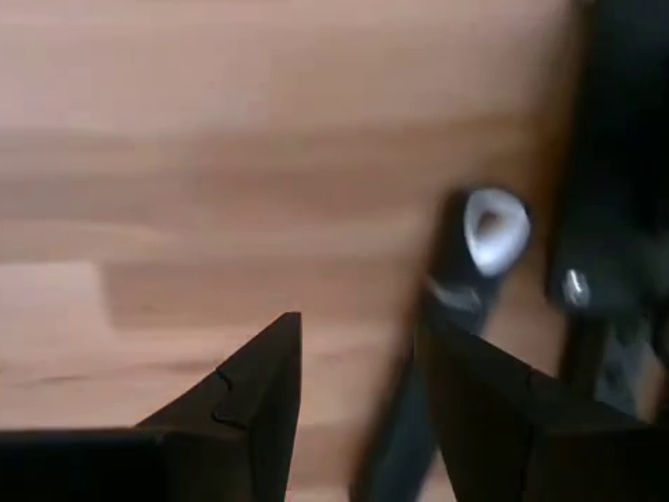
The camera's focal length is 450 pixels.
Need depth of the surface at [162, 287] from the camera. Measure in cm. 18.4 cm.
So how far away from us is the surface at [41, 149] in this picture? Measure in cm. 16.3 cm.
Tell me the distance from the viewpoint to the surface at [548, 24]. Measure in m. 0.154 m.
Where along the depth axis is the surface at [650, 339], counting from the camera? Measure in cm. 18.7 cm.
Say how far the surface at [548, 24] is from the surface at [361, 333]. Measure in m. 0.135 m.
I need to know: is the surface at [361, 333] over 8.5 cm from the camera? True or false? True.
